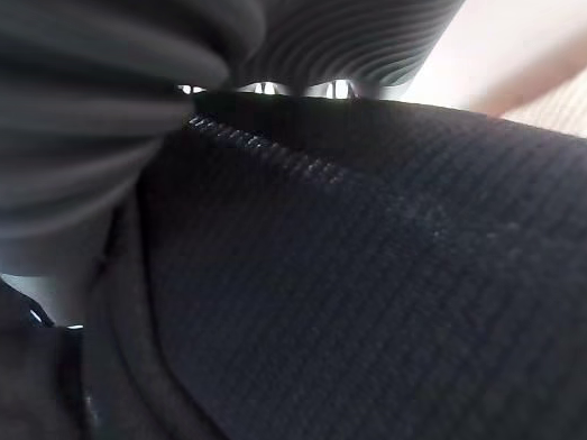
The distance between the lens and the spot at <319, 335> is 67 mm.
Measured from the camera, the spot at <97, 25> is 50 mm away.
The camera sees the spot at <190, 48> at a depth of 62 mm.
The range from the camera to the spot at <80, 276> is 76 mm.
